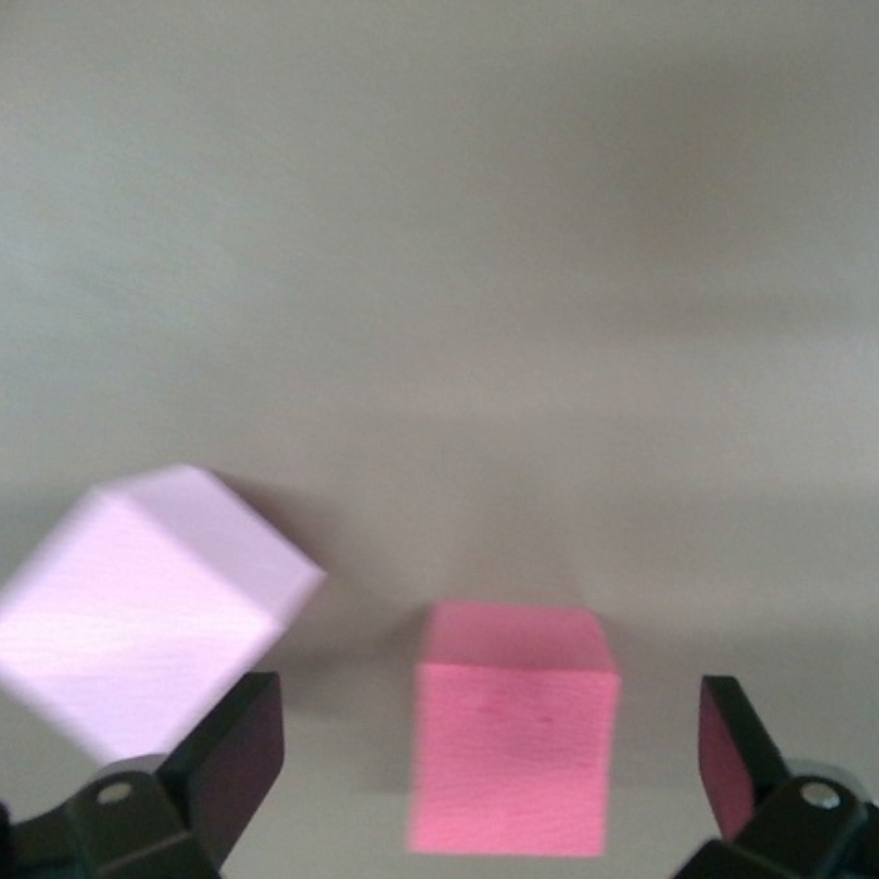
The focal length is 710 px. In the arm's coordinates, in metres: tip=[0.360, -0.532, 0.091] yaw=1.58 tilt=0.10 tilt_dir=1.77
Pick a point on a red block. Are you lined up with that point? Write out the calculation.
Red block: at (513, 729)
Where the gripper would land: (484, 643)
Error right in the image ≈ 0.008 m
Error up in the image ≈ -0.022 m
Image right, in the arm's axes = (cos(yaw), sin(yaw)) = (cos(1.58), sin(1.58)) = (-0.009, 1.000)
Image up, in the arm's axes = (-sin(yaw), cos(yaw)) = (-1.000, -0.009)
Move = error right · image right + error up · image up = 0.008 · (-0.009, 1.000) + (-0.022) · (-1.000, -0.009) = (0.022, 0.008) m
Target = tip + move = (0.360, -0.532) + (0.022, 0.008) = (0.382, -0.524) m
Length of the move = √(0.022² + 0.008²) = 0.023 m
Lined up (within 0.02 m)? 0.023 ≥ 0.02, so no
